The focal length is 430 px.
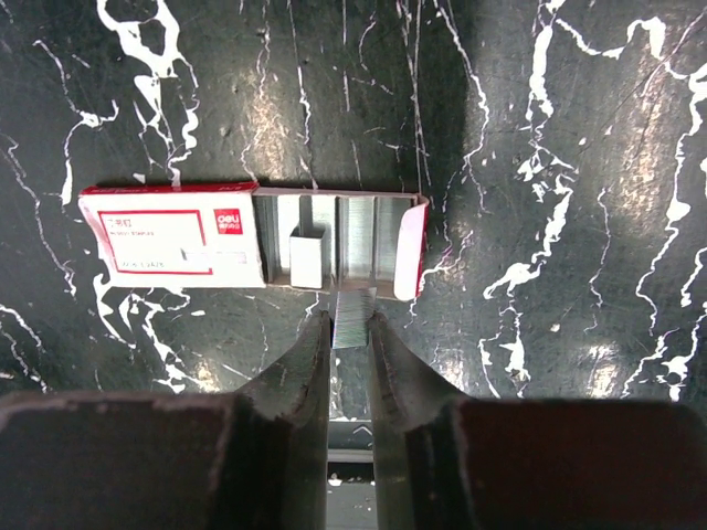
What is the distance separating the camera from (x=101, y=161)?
0.164 m

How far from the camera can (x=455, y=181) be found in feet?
0.501

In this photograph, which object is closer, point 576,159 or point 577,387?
point 576,159

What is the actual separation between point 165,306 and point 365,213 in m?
0.102

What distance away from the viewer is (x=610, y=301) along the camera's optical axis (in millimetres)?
167

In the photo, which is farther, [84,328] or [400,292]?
[84,328]

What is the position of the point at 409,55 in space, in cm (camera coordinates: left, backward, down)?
(-1.6, -13.6, -6.8)

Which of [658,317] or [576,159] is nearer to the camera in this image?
[576,159]

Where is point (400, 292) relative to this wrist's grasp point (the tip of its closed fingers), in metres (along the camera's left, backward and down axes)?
(-0.018, -0.020, -0.011)

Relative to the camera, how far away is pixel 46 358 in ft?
0.707

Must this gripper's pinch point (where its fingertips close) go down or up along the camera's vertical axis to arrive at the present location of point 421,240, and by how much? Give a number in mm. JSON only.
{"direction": "up", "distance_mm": 30}

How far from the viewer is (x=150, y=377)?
0.699ft

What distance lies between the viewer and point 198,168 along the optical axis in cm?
16.1

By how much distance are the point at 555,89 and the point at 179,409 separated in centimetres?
14.5

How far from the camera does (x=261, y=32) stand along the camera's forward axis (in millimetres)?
138

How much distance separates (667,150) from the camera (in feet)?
0.460

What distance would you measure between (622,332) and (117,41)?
21.5 cm

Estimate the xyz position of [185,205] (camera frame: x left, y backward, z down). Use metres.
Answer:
(0.063, -0.157, -0.023)

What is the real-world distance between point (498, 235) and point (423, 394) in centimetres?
9.7

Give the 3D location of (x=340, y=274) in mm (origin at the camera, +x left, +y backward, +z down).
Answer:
(7, -169, 2)

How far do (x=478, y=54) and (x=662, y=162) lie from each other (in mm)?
71

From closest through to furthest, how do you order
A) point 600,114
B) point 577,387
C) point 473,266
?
point 600,114
point 473,266
point 577,387

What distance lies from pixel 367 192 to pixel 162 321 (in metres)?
0.113

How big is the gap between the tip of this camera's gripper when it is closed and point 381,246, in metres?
0.032

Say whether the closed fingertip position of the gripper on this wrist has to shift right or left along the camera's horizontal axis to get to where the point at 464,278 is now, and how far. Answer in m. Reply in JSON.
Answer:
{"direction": "right", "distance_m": 0.044}

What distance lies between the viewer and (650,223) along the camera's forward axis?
15.2 centimetres

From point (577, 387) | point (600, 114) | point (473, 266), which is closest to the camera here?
point (600, 114)
